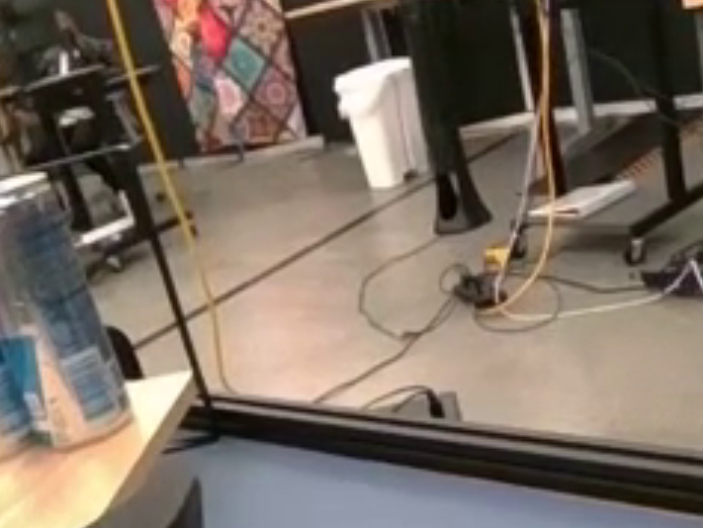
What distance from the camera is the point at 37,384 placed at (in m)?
0.500

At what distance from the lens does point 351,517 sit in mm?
451

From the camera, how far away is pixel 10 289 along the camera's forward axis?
48.3 centimetres

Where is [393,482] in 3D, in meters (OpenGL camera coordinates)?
(0.021, -0.111, -0.478)

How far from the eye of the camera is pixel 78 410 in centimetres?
50.7

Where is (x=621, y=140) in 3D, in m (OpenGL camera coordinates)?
(1.015, 0.455, -3.615)

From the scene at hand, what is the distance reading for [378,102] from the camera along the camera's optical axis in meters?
4.391

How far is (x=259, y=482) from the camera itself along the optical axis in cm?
51.2

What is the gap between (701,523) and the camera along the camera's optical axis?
381mm

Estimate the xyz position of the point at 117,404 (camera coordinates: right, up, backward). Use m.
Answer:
(-0.128, -0.078, -0.525)

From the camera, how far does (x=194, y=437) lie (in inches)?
23.27

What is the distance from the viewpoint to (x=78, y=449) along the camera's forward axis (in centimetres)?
51.1
